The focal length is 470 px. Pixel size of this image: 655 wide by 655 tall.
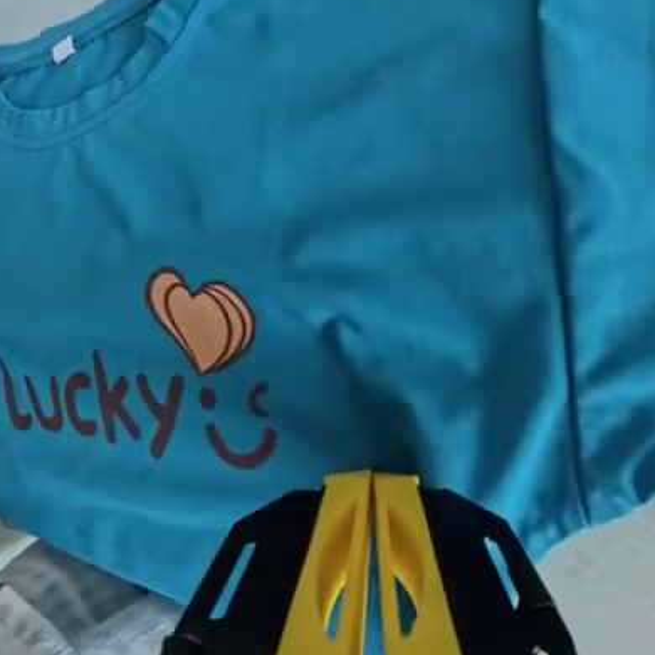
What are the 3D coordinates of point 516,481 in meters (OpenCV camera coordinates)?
(0.069, 0.053, 0.155)

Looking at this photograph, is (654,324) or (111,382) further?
(111,382)

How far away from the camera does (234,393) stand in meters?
0.21

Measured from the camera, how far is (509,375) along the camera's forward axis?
15.6 cm

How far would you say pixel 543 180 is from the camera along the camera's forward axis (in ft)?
0.48

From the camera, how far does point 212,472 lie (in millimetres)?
218

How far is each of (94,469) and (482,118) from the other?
0.27 meters

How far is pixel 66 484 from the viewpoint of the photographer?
10.66 inches

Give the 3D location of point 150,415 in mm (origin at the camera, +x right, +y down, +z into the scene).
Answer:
(-92, 41, 232)

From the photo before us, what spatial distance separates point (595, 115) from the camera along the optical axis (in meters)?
0.14

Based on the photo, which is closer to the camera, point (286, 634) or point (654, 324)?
point (286, 634)

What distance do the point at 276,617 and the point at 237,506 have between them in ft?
0.49

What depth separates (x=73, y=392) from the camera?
0.839 feet

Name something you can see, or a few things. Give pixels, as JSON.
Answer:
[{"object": "blue short-sleeve shirt", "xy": [497, 205]}]

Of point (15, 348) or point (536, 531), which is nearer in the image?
point (536, 531)

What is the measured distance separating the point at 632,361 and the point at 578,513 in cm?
6.0

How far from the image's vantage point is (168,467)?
9.06 inches
